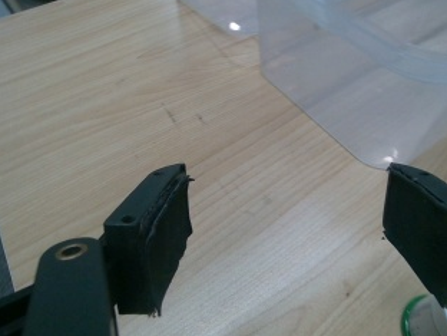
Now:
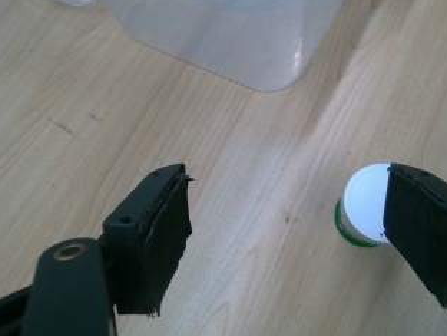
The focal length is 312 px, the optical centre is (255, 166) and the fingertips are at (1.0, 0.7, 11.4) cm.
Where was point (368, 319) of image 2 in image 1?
out of view
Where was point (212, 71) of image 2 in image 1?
[323, 127]
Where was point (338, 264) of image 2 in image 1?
out of view
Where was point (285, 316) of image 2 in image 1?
out of view
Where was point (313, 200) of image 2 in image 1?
[383, 286]
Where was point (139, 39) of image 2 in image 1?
[268, 77]
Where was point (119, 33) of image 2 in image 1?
[254, 67]
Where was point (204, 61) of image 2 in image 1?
[318, 115]
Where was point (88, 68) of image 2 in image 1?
[214, 80]
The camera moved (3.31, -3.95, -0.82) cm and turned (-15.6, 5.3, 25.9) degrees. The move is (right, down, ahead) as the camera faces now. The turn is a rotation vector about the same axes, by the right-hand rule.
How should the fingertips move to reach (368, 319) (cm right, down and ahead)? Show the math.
In image 1: out of view, so can't triangulate
Depth: about 18.8 cm
Right of the camera = (x - centre x) * depth / focal length = (368 - 255) * 18.8 / 312 = 6.8 cm
Down from the camera = (y - centre y) * depth / focal length = (319 - 166) * 18.8 / 312 = 9.2 cm
From the fingertips = (right, down, depth) - fingertips = (6.8, 9.2, 18.8) - (1.0, 0.7, 11.4) = (5.8, 8.5, 7.4) cm
Between the fingers? no
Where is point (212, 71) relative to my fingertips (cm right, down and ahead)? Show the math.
In image 1: (323, 127)
Lens distortion: small
Corrected for the turn = (323, 127) rotated by (15.6, -5.3, -25.9) degrees = (253, 17)
Shift in y = 17 - 71 = -54 px
Pixels from centre = 17 - 166 = -149 px
Depth = (focal length * move down - pixels from centre * move ahead) / shift = (312 * (-3.95) - (-149) * (-0.82)) / (-54) = (-1232.4 - 122.18) / (-54) = -1354.58 / (-54) = 25.1 cm
Right of the camera = (x - centre x) * depth / focal length = (212 - 255) * 25.1 / 312 = -3.5 cm
Down from the camera = (y - centre y) * depth / focal length = (71 - 166) * 25.1 / 312 = -7.6 cm
From the fingertips = (right, down, depth) - fingertips = (-3.5, -7.6, 25.1) - (1.0, 0.7, 11.4) = (-4.5, -8.3, 13.7) cm
Between the fingers? no
